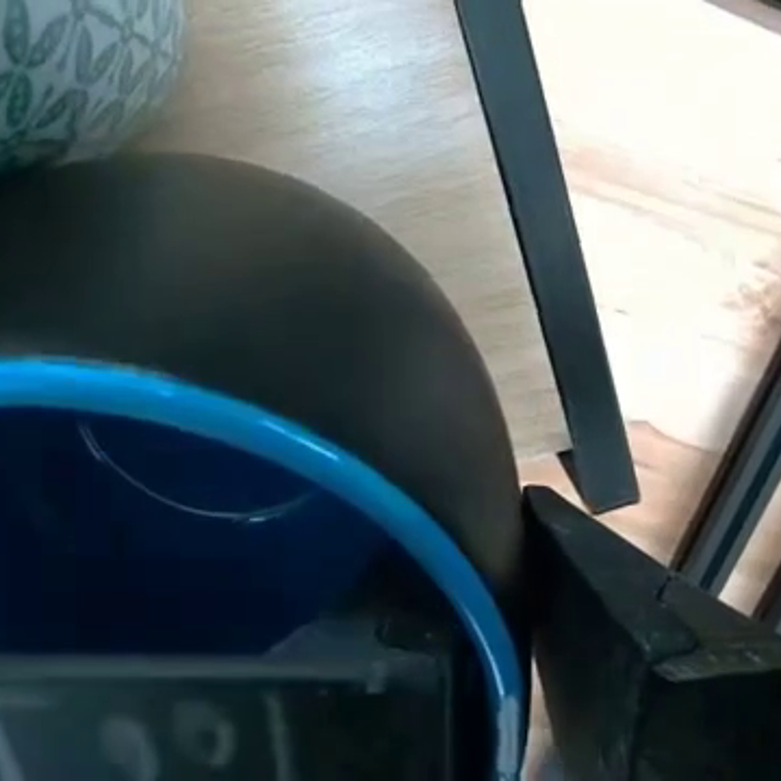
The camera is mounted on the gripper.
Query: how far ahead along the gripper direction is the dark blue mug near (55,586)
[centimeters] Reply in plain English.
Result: The forward distance from the fingertips along the gripper's axis to the dark blue mug near (55,586) is 1.3 cm.
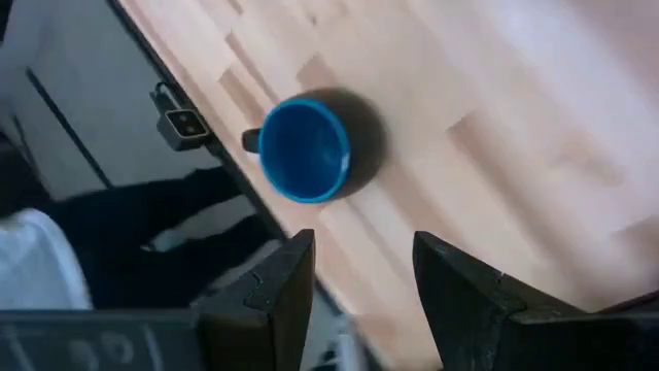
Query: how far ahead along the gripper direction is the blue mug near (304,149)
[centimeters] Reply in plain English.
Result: The forward distance from the fingertips along the gripper's axis to the blue mug near (304,149) is 23.9 cm.
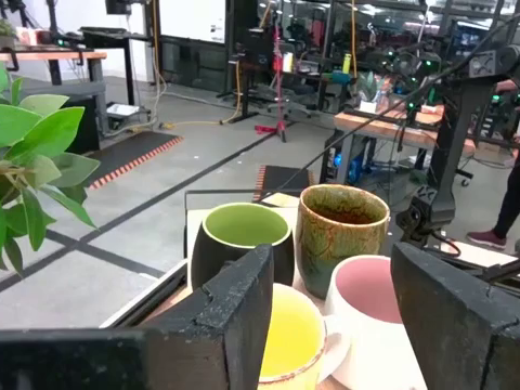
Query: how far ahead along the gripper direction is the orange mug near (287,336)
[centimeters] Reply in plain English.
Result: The forward distance from the fingertips along the gripper's axis to the orange mug near (287,336) is 10.4 cm.
